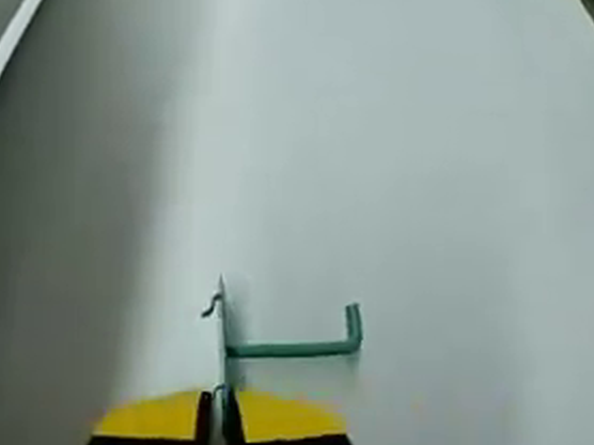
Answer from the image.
the spot at <441, 409> distance to camera:
133 mm
dist the spot at <45, 65> to the spot at <9, 33>:
34 mm
the spot at <80, 407> depth value:
117 mm
camera depth of the spot at <189, 39>:
185 mm
the spot at <494, 86> depth from viewpoint:
198 mm
3D dist the spot at <441, 409> to the spot at <189, 39>:
178 mm
the spot at <387, 347> distance from viewpoint:
140 mm
